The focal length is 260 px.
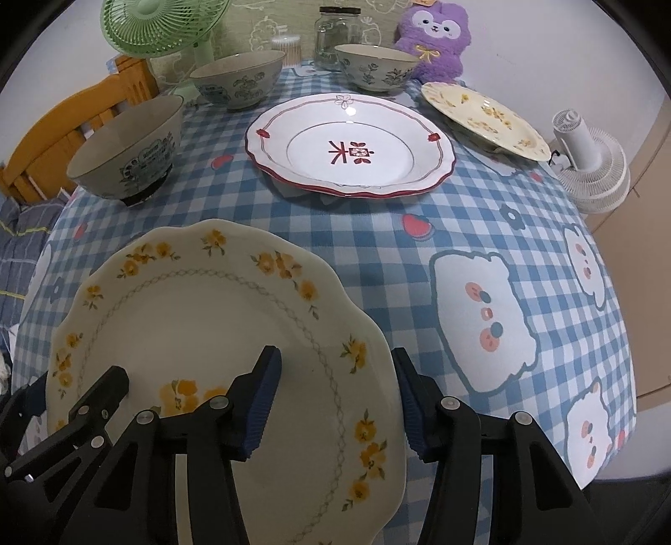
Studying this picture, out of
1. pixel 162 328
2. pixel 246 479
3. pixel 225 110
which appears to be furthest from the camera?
pixel 225 110

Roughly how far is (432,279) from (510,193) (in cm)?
16.3

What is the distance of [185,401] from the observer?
0.11m

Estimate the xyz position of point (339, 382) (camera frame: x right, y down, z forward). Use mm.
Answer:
(2, 42, 109)

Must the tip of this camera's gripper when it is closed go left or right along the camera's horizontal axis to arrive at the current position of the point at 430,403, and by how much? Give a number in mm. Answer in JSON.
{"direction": "right", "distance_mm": 31}

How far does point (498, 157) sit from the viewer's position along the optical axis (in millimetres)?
247

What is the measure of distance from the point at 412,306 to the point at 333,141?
170mm

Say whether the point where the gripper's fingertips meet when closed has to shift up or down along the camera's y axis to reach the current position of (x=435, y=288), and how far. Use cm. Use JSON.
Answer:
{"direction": "up", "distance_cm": 3.6}

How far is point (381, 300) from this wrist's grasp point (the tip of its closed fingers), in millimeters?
46

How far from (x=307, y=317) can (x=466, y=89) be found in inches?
17.64

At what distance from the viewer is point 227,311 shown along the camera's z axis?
132 mm

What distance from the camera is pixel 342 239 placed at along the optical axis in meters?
0.17

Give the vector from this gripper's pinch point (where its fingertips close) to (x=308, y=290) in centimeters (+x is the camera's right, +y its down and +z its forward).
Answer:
(-1.3, -3.5, -0.9)

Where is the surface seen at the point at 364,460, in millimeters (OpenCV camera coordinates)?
(12, 70, 87)

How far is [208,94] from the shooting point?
215 mm

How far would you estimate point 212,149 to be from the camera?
0.22 m

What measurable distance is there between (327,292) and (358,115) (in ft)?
0.72

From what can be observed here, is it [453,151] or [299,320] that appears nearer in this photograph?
[299,320]

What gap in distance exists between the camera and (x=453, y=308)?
0.500ft

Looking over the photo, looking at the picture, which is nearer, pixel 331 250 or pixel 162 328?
pixel 162 328

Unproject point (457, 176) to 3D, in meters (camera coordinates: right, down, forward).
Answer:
(0.120, -0.108, 0.214)

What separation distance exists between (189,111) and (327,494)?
452 millimetres

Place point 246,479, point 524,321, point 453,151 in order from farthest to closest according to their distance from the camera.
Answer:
point 453,151
point 524,321
point 246,479

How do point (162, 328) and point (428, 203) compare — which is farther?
point (428, 203)

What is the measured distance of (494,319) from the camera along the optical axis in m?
0.15

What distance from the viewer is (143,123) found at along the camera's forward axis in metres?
0.17

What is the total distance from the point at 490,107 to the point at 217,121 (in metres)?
0.41
